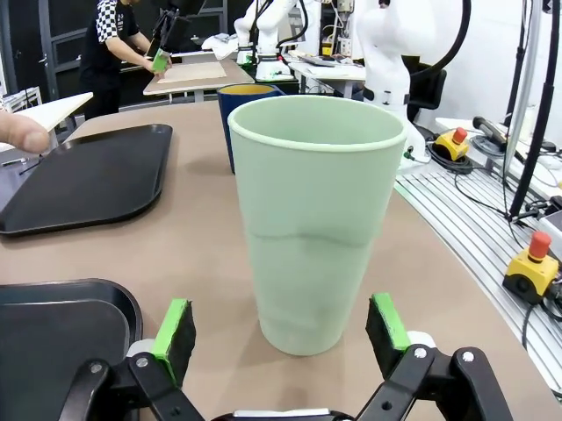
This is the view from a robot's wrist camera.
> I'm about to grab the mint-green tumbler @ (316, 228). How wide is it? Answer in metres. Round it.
around 0.07 m
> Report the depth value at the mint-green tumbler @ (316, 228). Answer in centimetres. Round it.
around 14 cm
